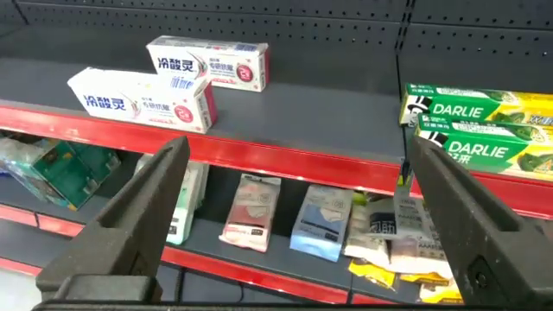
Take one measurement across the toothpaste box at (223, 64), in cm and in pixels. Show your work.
Actual size ≈ 19.5 cm
Endpoints: (152, 58), (268, 68)
Size in the image = sqrt((268 - 152)^2 + (68 - 58)^2) = 116 px
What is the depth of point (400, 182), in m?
0.344
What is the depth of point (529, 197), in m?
0.306
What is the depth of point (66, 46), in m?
0.681
